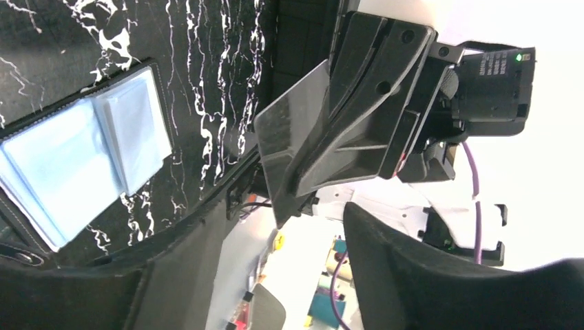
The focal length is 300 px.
How far must I translate sideways so my jaws align with the card holder at <82, 155>? (Unit: centimetres)
Answer:
15.2 to the left
If the gripper moves 10 centimeters in the direction it points, is it still short of the card holder at <82, 155>, or not?
Answer:
No
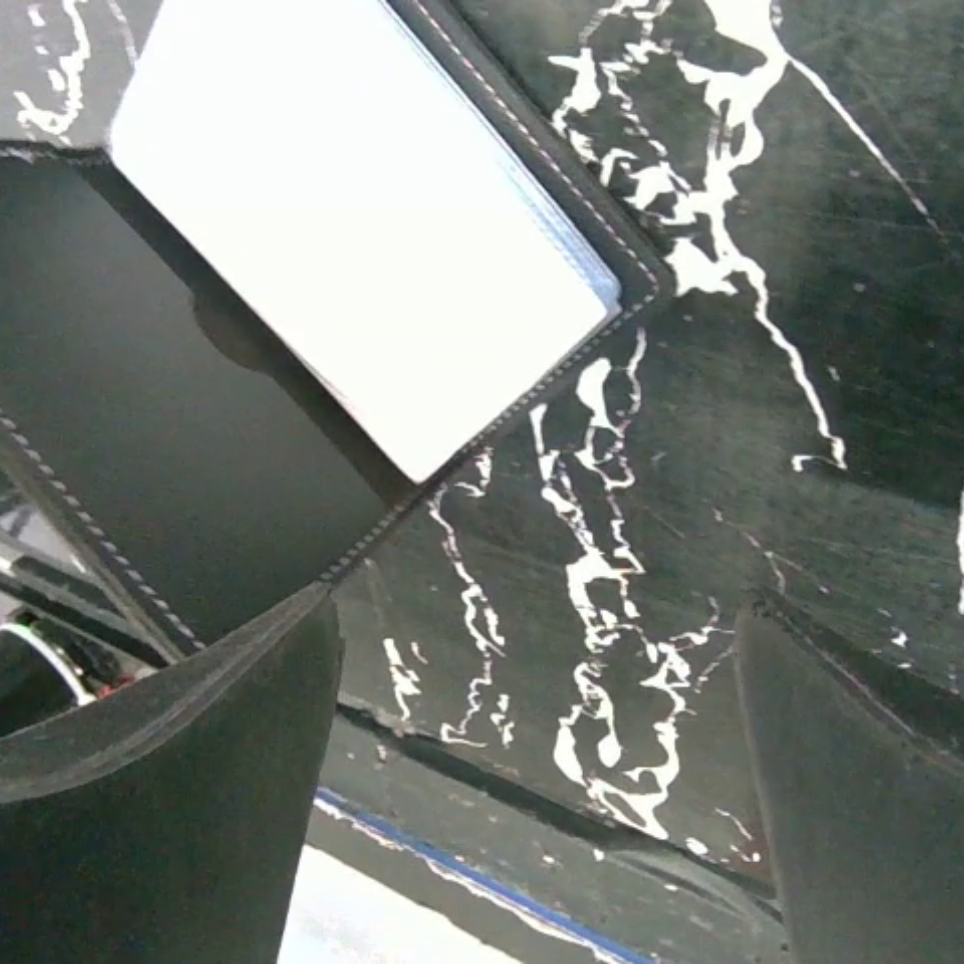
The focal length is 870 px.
How far must I translate sideways so my jaws align with the thin credit card? (Unit: centimetres)
Answer:
2.9 to the left
If the gripper moves 10 centimeters in the direction it points, is it still short of the thin credit card, or not?
Answer:
No
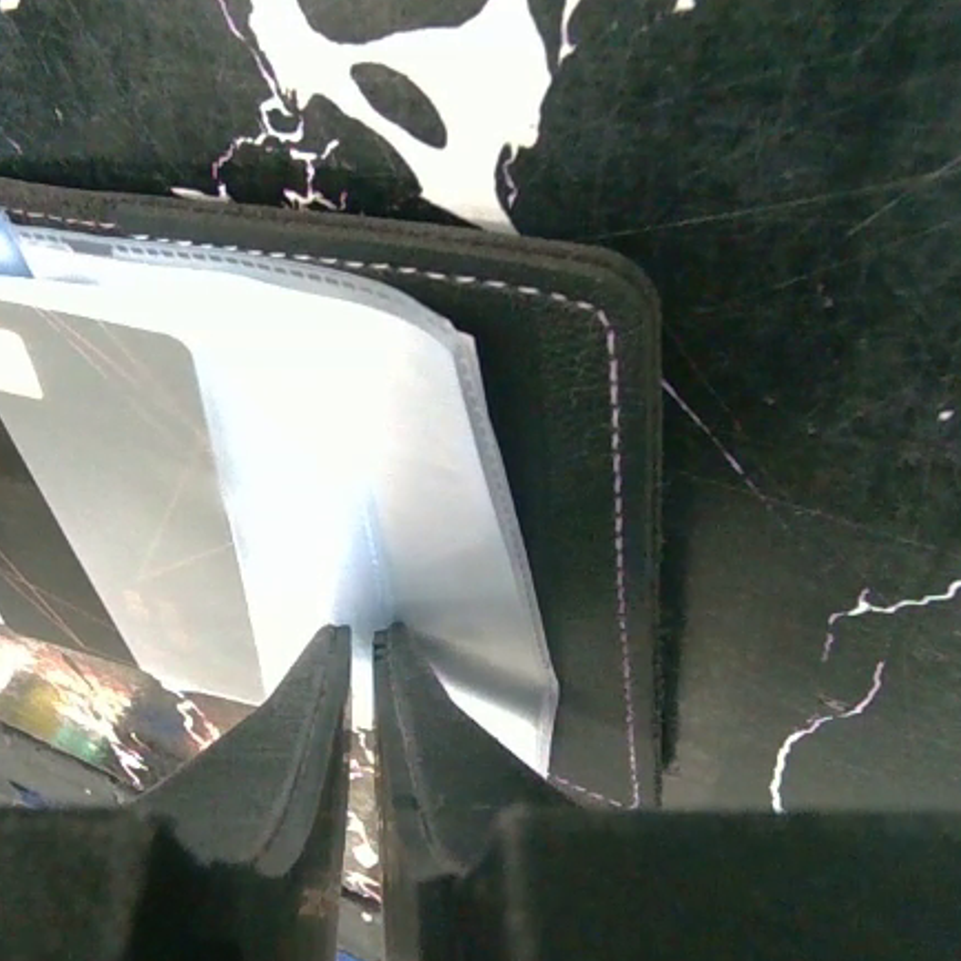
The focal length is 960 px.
How far must I translate sideways so my jaws align with the card holder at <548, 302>? (Unit: centimetres)
Answer:
2.4 to the right
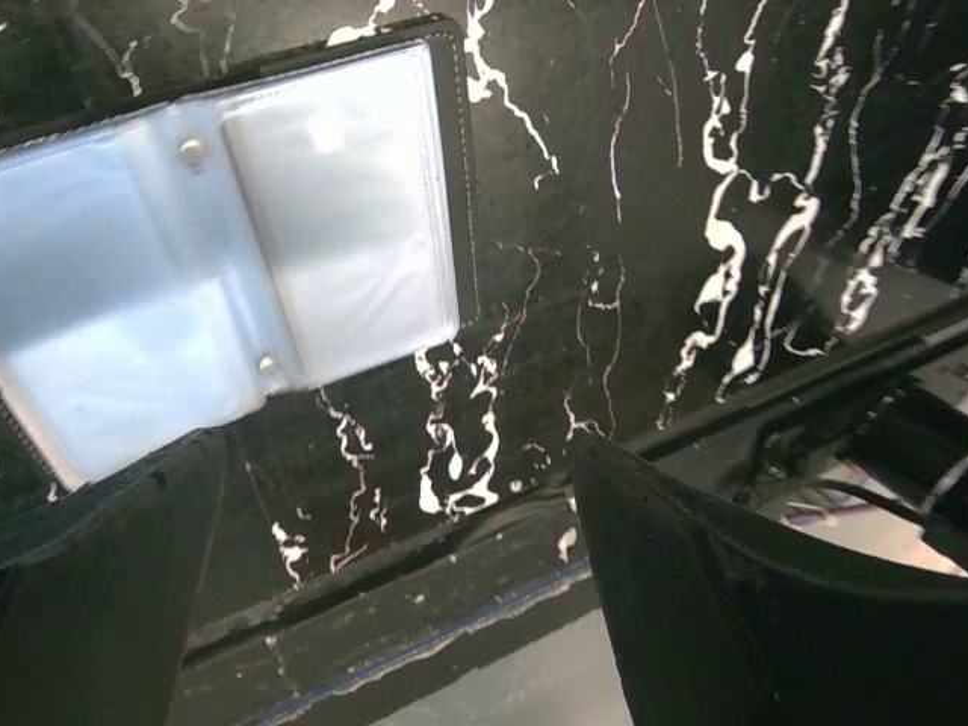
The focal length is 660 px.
How far must I translate sideways so my jaws align with the card holder at <183, 260>? (Unit: centimetres)
Answer:
5.9 to the left
